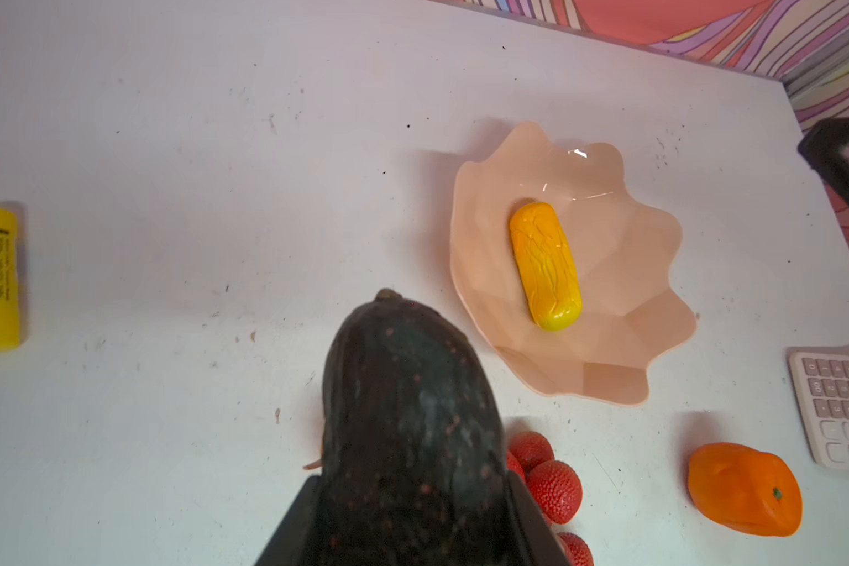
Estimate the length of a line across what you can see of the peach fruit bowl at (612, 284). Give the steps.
Physical size ≈ 23.4 cm
Opposite edges: (481, 161), (651, 363)
Size in pixels = √((651 - 481)² + (363 - 161)²) = 264 px
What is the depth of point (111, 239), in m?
0.306
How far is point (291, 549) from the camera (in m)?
0.069
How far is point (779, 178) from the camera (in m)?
0.544
